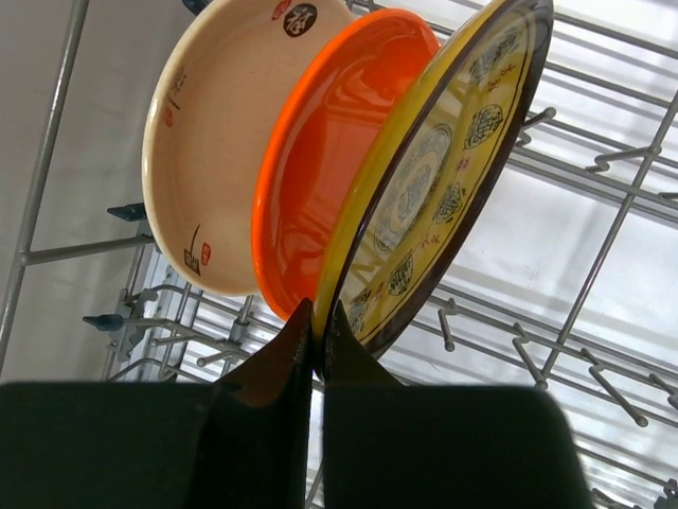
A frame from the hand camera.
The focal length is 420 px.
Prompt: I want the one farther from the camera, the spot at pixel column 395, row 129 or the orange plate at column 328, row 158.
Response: orange plate at column 328, row 158

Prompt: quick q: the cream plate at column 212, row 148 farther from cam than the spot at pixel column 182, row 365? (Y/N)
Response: N

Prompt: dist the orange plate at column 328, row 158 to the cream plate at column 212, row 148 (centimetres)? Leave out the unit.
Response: 5.1

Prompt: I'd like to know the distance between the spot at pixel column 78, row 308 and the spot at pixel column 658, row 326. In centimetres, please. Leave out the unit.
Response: 41.9

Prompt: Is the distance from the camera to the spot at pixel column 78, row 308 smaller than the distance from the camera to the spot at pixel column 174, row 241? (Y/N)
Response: N

